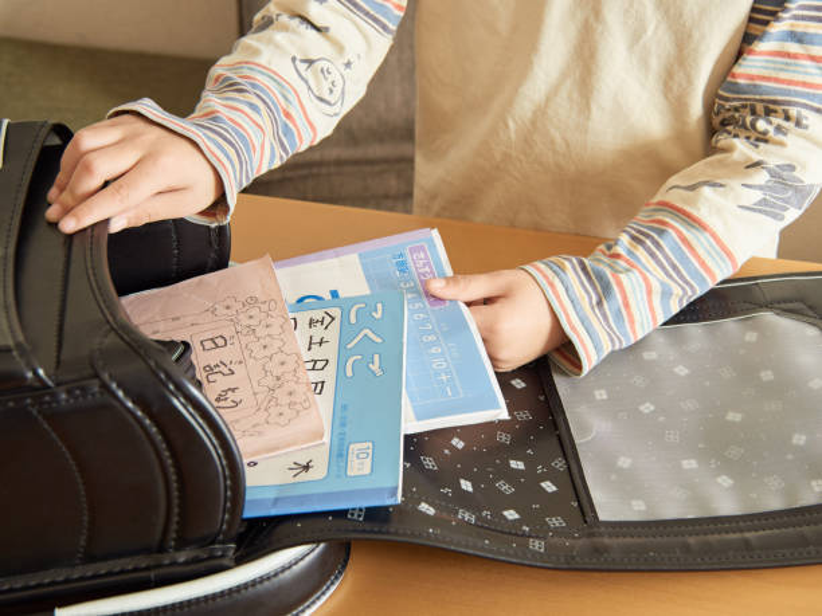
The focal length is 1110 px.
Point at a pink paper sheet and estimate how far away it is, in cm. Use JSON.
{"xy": [238, 352], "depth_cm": 90.8}
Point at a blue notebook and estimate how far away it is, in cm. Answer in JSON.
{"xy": [430, 322], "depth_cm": 99.3}
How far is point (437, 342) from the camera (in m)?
0.974
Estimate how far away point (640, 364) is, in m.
0.987
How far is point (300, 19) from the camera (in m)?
1.126
